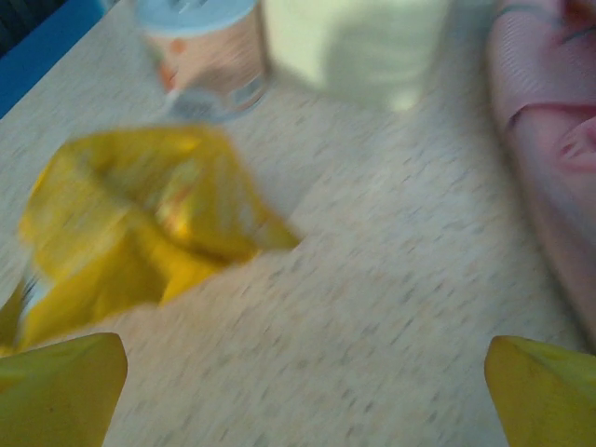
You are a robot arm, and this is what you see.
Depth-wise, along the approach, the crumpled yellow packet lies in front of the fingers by 4.4 cm.
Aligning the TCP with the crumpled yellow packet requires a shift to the left.
